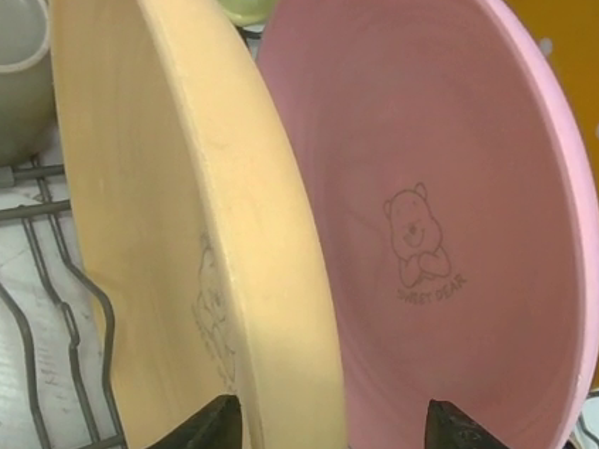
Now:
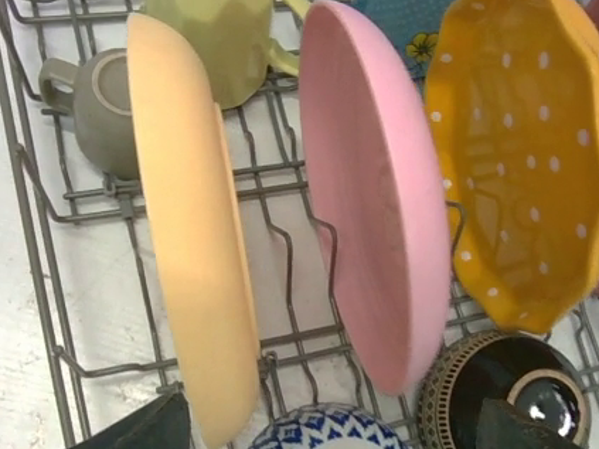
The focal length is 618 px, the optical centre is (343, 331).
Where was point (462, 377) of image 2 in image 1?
hidden
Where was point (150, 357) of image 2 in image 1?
out of view
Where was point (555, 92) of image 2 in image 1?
out of view
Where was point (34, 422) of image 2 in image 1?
out of view
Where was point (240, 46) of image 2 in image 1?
out of view
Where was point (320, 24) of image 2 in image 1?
out of view
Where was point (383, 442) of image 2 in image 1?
out of view
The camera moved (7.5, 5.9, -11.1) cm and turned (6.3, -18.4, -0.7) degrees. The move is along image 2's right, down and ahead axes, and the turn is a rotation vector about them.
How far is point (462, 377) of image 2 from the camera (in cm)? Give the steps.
In image 1: hidden, so can't triangulate
Estimated depth ≈ 37.1 cm
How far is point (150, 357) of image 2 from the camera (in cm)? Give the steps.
In image 1: out of view, so can't triangulate
Estimated depth ≈ 37.8 cm
